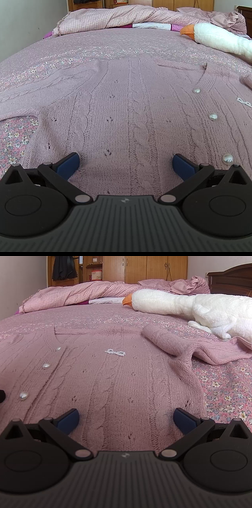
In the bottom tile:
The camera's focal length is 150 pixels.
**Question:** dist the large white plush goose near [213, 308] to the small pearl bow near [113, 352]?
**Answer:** 34 cm.

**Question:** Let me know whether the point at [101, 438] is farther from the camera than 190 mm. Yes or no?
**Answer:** No.

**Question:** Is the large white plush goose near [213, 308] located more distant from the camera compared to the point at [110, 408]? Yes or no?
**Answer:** Yes.

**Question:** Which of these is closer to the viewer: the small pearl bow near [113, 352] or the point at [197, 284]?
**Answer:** The small pearl bow near [113, 352].

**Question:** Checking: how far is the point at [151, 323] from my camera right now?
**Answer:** 41 cm.

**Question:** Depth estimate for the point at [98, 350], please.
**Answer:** 25 cm.

